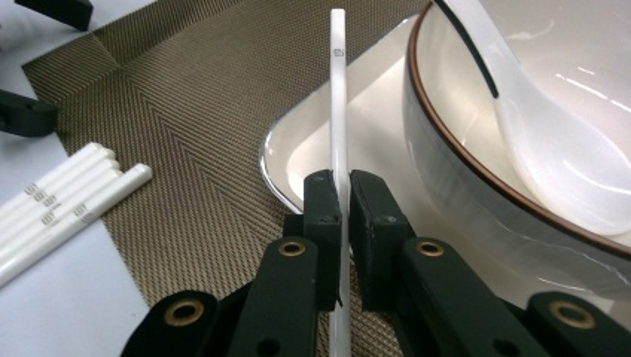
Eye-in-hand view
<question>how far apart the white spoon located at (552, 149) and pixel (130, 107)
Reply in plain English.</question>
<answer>The 3D distance between the white spoon located at (552, 149) and pixel (130, 107) comes to 20.6 cm.</answer>
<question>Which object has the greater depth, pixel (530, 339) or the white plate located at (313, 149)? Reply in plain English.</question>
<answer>In this photo, of pixel (530, 339) and the white plate located at (313, 149), the more distant one is the white plate located at (313, 149).</answer>
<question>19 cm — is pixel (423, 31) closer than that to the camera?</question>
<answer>Yes.</answer>
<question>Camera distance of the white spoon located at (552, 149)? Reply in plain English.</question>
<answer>The z-distance from the camera to the white spoon located at (552, 149) is 11.7 cm.</answer>
